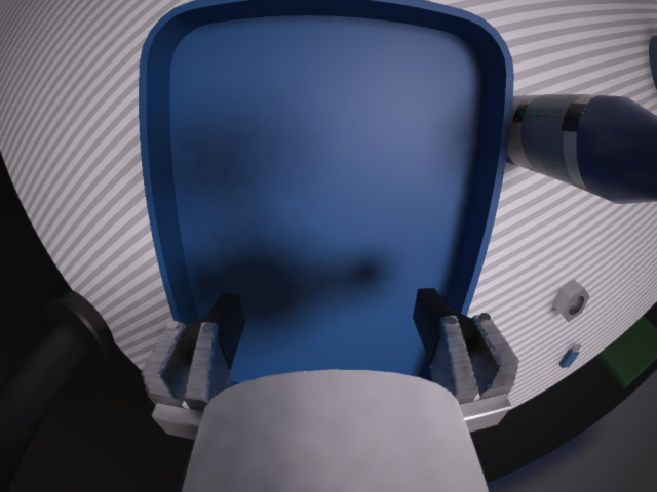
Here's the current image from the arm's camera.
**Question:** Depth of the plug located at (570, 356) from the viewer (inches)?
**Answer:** 9in

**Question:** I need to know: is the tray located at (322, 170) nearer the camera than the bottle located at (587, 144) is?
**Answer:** nope

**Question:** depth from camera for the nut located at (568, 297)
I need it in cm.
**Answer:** 18cm

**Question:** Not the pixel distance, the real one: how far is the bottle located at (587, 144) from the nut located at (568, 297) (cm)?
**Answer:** 18cm

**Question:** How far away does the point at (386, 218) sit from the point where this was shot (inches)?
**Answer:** 6in

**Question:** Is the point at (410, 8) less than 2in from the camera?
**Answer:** nope

